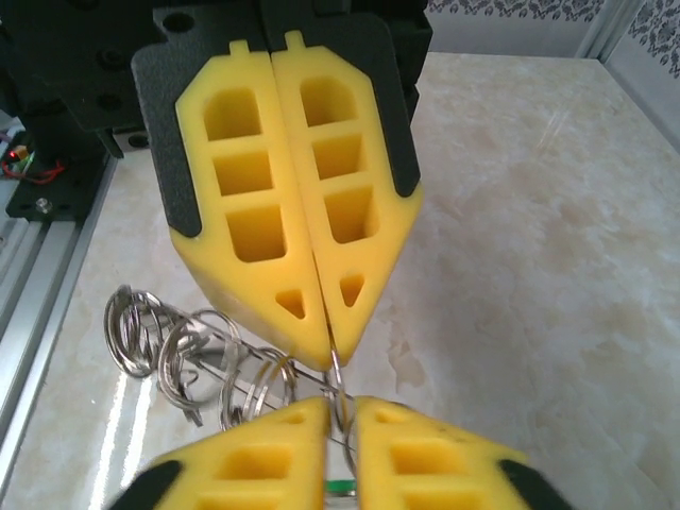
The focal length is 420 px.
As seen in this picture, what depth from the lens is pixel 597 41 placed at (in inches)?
28.28

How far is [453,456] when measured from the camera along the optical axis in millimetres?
67

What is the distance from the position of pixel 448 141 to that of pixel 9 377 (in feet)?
1.64

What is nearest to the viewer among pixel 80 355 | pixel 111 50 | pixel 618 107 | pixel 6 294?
pixel 111 50

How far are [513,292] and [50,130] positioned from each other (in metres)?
0.47

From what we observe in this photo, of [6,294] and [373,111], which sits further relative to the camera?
[6,294]

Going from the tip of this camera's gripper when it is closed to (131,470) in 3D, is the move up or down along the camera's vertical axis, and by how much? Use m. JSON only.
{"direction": "down", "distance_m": 0.107}

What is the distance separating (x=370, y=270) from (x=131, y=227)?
1.241 ft

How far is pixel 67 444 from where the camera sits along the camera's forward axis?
0.28m

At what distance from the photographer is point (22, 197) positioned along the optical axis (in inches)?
15.74

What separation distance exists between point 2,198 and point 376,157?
471mm

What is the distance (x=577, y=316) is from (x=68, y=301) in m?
0.45

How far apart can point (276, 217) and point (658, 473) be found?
37.4cm

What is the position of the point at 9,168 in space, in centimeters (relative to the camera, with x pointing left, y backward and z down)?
(33.9, -42.3, -9.3)

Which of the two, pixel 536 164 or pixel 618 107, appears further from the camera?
pixel 618 107

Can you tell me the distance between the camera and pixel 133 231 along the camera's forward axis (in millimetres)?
397

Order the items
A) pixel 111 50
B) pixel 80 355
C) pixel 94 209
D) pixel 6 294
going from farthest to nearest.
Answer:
1. pixel 94 209
2. pixel 6 294
3. pixel 80 355
4. pixel 111 50

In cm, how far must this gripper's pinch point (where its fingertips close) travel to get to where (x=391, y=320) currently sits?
27.6

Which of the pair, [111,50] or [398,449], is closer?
[398,449]

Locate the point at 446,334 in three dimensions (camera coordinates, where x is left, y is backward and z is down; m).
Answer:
(-0.092, -0.362, 0.065)

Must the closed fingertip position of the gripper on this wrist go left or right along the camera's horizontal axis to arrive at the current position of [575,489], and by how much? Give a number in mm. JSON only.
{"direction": "right", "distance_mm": 168}

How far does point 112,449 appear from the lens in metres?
0.28

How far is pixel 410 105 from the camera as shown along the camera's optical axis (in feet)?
0.46

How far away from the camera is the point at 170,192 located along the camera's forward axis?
7.9 centimetres

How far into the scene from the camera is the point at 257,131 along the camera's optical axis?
87mm

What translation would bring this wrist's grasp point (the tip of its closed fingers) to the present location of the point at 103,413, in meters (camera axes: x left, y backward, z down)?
(0.171, -0.205, 0.076)

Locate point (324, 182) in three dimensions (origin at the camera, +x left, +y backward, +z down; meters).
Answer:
(0.003, -0.083, -0.015)
